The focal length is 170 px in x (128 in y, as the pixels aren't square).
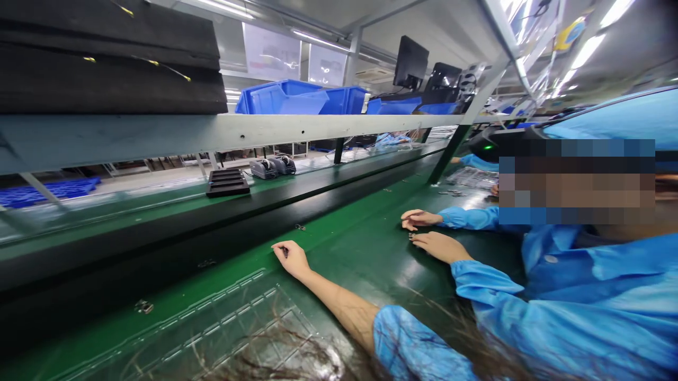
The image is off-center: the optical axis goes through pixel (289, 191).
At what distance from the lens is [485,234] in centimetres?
56.2

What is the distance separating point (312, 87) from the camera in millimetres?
614

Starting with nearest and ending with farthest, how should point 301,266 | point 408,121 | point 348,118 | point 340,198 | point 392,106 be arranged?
point 348,118 < point 301,266 < point 408,121 < point 392,106 < point 340,198

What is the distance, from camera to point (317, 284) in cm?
35.6

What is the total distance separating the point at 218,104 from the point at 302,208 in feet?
2.208

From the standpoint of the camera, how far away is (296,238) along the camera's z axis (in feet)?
1.835

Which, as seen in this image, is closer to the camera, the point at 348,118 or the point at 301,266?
the point at 348,118

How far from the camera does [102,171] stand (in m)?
3.632

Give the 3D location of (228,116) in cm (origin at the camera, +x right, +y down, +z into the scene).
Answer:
(-6.9, -11.3, 18.9)

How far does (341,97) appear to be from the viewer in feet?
2.211

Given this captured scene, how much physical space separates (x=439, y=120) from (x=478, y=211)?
463mm

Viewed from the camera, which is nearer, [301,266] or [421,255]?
[301,266]

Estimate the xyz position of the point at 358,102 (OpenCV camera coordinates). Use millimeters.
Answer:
(316, -543, 757)

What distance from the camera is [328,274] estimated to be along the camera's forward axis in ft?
1.341

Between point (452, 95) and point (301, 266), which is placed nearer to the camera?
point (301, 266)

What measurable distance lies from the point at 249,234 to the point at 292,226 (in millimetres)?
157

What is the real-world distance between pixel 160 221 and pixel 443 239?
98.7 centimetres

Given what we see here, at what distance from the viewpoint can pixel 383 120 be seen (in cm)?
37.7

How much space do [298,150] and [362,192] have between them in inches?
139.24

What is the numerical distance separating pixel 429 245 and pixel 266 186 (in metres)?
0.847

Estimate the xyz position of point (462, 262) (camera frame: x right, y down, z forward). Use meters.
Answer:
(0.406, 0.221, 0.388)

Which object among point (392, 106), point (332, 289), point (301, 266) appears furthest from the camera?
point (392, 106)

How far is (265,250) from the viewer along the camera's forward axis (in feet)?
1.675
